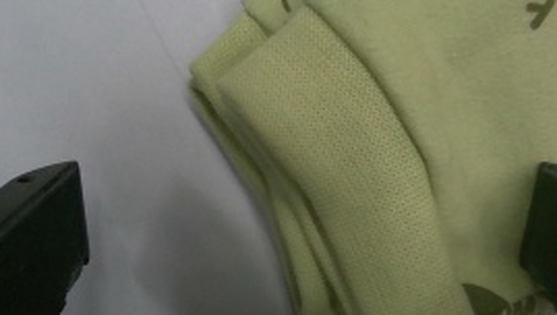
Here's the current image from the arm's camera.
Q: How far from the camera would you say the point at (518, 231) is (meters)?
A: 0.084
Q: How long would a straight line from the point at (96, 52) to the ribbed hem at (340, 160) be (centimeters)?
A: 7.8
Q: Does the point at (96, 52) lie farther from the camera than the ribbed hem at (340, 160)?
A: Yes.
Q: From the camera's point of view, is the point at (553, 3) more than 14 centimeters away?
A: No.
